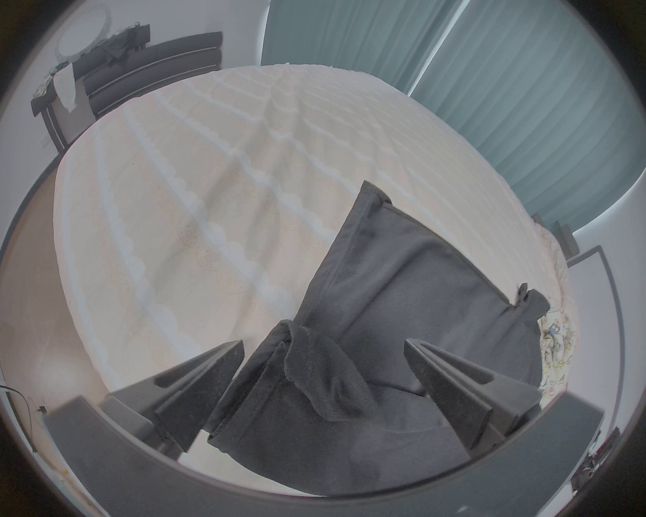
depth of the spot at pixel (373, 280) (inches) = 6
depth of the spot at pixel (337, 165) (inches) = 8
depth of the spot at pixel (195, 191) (inches) = 6
depth of the spot at pixel (448, 216) (inches) = 10
depth of the spot at pixel (256, 150) (inches) = 7
